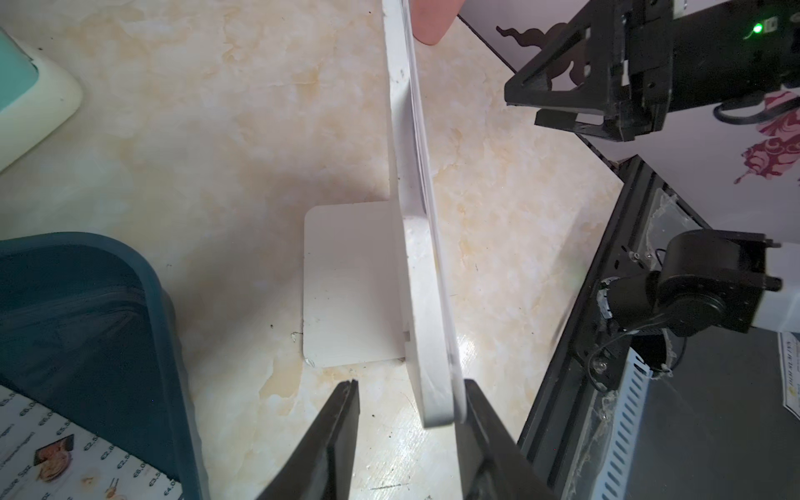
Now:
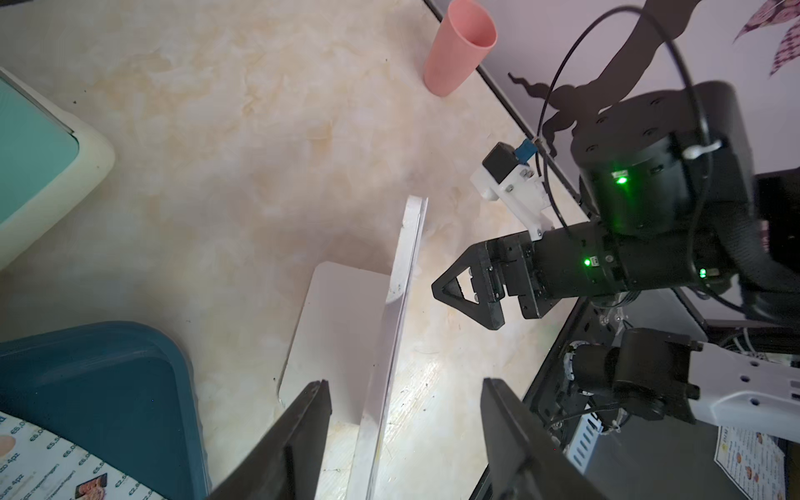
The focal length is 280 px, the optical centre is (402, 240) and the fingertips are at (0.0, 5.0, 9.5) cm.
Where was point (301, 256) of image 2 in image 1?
[294, 196]
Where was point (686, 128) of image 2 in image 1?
out of view
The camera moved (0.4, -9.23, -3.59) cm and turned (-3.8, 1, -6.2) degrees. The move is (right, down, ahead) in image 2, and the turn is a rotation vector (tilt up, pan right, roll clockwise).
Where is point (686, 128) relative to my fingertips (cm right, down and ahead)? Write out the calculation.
Match in image 1: out of view, so can't triangulate
Estimated depth ≈ 14.3 cm
Right of the camera ≈ 14.6 cm
Down from the camera ≈ -5.3 cm
Offset = (right, down, depth) − fingertips = (14.6, -5.3, 14.3) − (0.0, 5.0, 9.5) = (14.6, -10.3, 4.8) cm
Would the fingertips close on that exact spot? no
